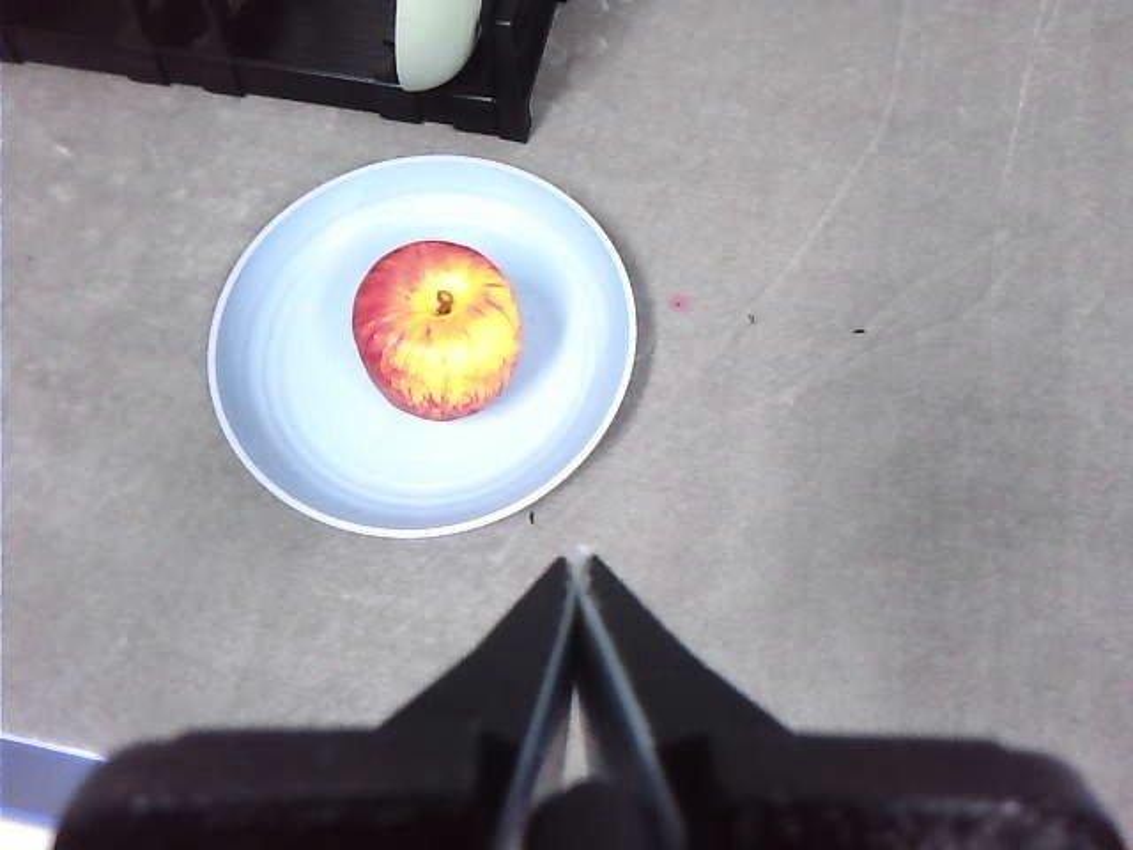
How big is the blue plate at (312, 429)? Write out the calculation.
Physical size ≈ 19.5 cm
Opposite edges: (209, 346), (634, 346)
Size in the image = 634 - 209 = 425 px
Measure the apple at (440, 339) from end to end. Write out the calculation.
Physical size ≈ 7.7 cm
Opposite edges: (416, 241), (459, 417)
Size in the image = √((459 - 416)² + (417 - 241)²) = 181 px
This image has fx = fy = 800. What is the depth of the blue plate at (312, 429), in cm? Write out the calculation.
Depth = focal length × physical size / size in the image = 800 × 19.5 / 425 = 36.7 cm
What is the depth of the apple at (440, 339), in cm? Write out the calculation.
Depth = focal length × physical size / size in the image = 800 × 7.7 / 181 = 34.0 cm
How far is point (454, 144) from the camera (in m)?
0.442
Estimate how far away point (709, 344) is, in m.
0.394
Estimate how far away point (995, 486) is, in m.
0.364
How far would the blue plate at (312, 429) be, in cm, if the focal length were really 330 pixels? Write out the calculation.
Depth = focal length × physical size / size in the image = 330 × 19.5 / 425 = 15.1 cm
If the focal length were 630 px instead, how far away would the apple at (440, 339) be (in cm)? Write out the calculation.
Depth = focal length × physical size / size in the image = 630 × 7.7 / 181 = 26.8 cm
